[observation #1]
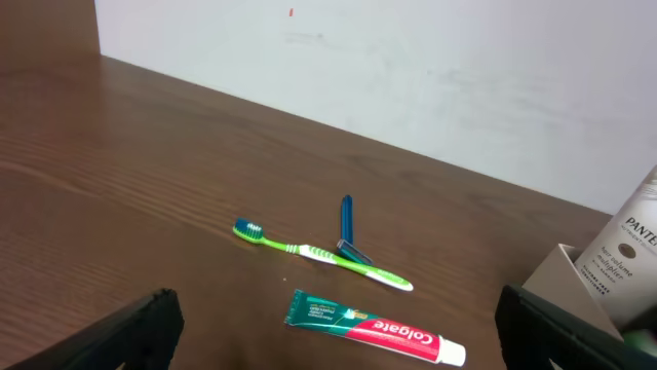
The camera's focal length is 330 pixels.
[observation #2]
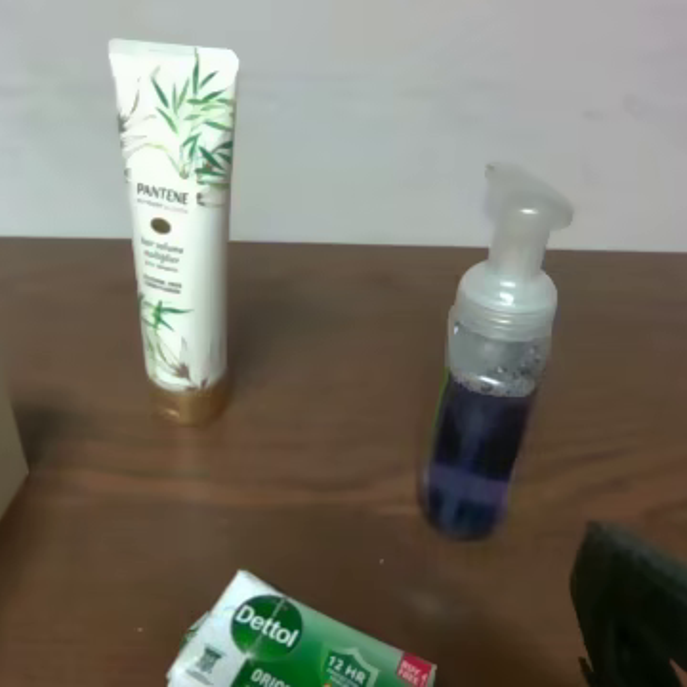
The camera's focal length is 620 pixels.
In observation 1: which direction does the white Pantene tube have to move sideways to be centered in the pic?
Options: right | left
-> left
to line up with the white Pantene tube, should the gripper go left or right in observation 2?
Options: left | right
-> left
